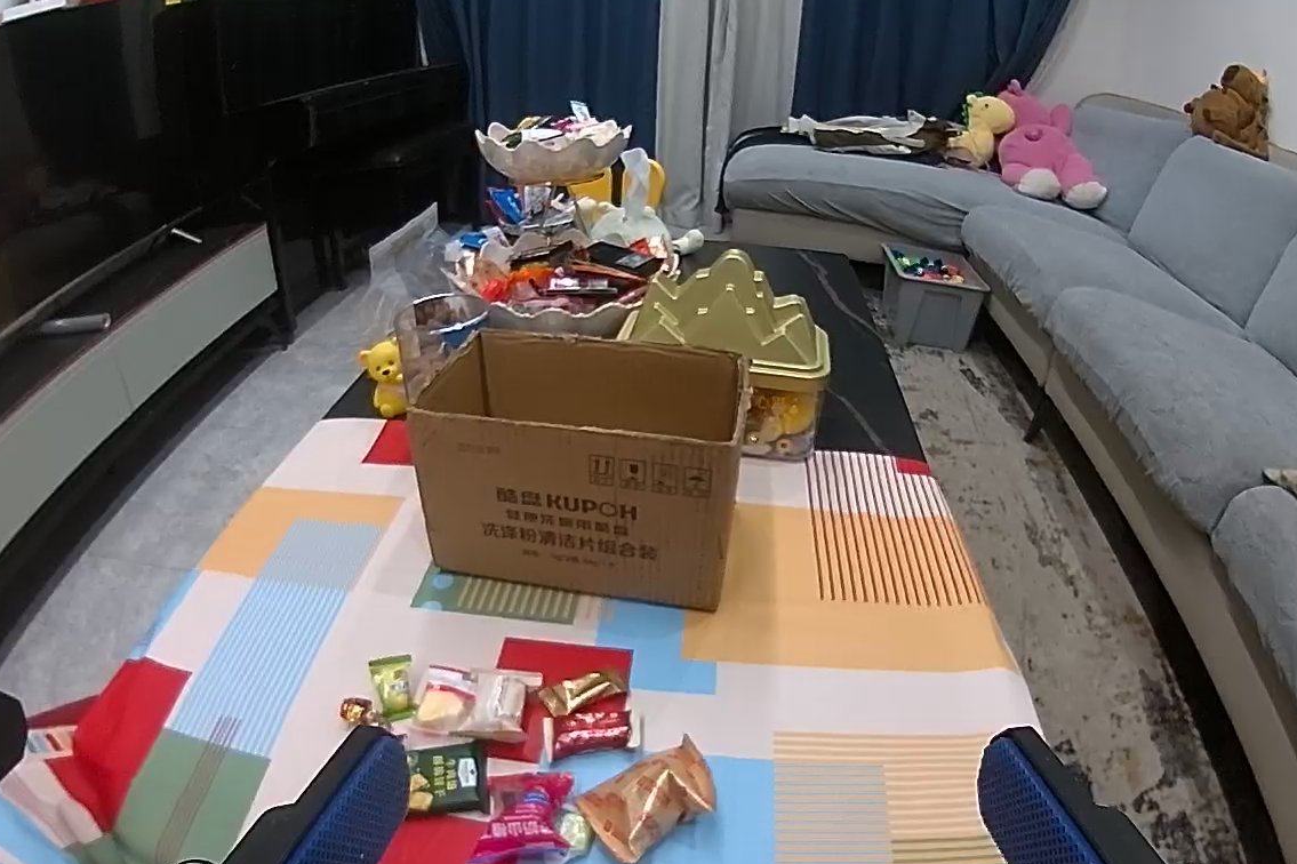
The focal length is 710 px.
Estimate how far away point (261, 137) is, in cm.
143.0
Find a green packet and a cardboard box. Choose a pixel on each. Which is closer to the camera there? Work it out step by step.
Green packet: at (446, 774), depth ≈ 39.4 cm
Cardboard box: at (573, 464), depth ≈ 45.8 cm
Comparison: 39.4 < 45.8
Answer: green packet
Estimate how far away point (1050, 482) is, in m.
1.396
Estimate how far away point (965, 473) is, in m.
1.406
